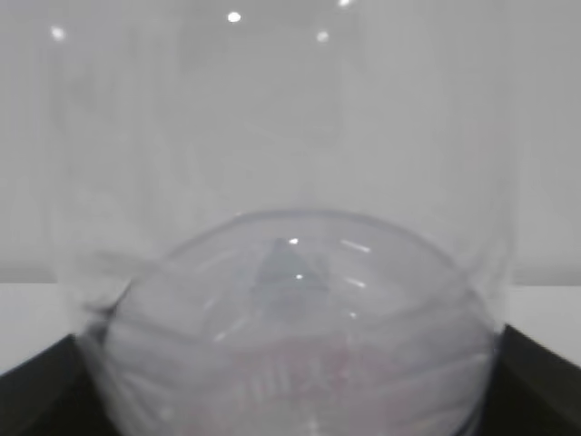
Query: Pixel column 502, row 78 from pixel column 219, row 143, distance in millimeters? A rough figure will do. Say it as you would aloud.
Result: one hundred fifty-four millimetres
Query: camera to pixel column 552, row 175 distance pls
[millimeters] A rough figure will do. Say it as you would aloud.
Result: two hundred forty-three millimetres
Query: depth of pixel column 337, row 156
[millimeters] A rough figure will do. Say it as you would aloud.
Result: two hundred fifty-five millimetres
Query: Depth estimate for pixel column 502, row 78, please. [millimeters] A rough figure will do. Say it as you would aloud.
Result: two hundred twenty-three millimetres
Query: Please estimate how far pixel column 337, row 156 lies from pixel column 552, row 175. [millimeters] A rough figure will do. Say it as you would aloud.
Result: one hundred sixteen millimetres
Query: At what distance from the camera does pixel column 419, row 122 appear in millimeters? A rough figure will do. Say it as you would aloud.
Result: two hundred thirty-eight millimetres
Query: Need depth of pixel column 219, row 143 from the camera. [millimeters] A rough figure will do. Say it as you would aloud.
Result: two hundred sixty-one millimetres
Query: What's the as-the-crow-flies distance from pixel column 364, row 79 to pixel column 419, row 122 in millimeters? A rough figure will do. Say it as you would aloud.
Result: thirty-eight millimetres
